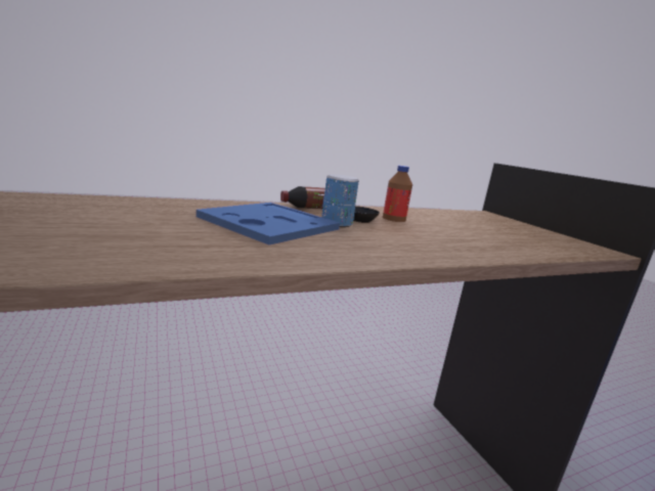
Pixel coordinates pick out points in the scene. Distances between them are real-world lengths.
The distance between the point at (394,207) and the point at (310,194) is 22cm.
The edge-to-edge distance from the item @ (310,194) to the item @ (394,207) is 13cm.
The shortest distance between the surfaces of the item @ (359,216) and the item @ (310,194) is 5cm.
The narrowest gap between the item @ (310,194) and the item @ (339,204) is 9cm.
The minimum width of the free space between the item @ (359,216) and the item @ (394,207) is 4cm.
